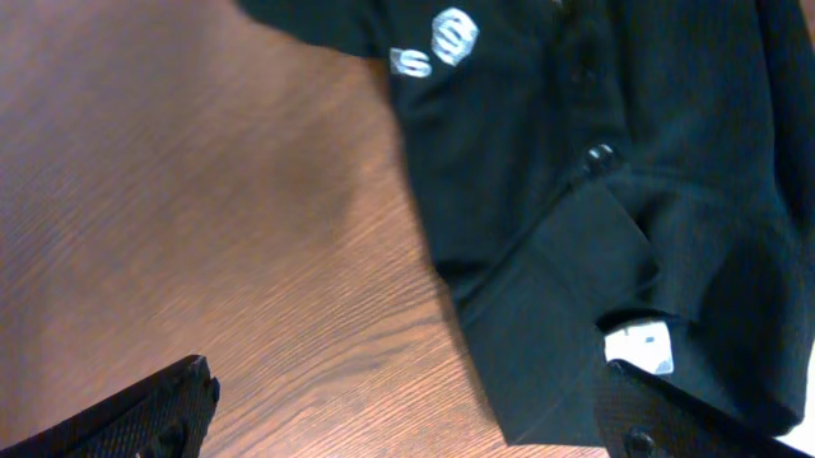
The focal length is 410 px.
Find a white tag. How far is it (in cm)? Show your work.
Position in the image: (638, 344)
Edges: (605, 348), (670, 348)
Apparent size = 670 − 605 = 65 px
Real size ≈ 3.0 cm
Depth = focal length × real size ÷ apparent size = 410 × 3.0 ÷ 65 = 18.9 cm
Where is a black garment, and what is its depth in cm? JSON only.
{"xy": [609, 126], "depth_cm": 19.5}
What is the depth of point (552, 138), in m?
0.202
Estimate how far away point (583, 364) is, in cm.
21.1
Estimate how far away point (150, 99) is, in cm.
25.1
